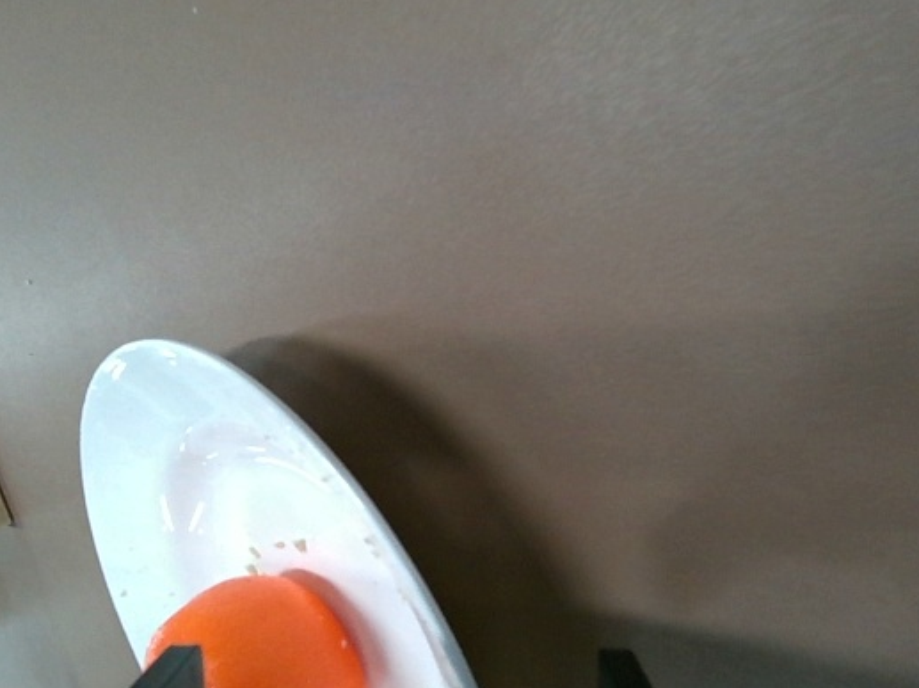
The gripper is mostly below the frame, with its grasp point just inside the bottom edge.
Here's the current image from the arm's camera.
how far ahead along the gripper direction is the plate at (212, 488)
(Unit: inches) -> 4
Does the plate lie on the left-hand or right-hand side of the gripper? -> left
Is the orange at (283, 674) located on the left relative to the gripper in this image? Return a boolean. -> true
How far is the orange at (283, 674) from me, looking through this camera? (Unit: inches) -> 8
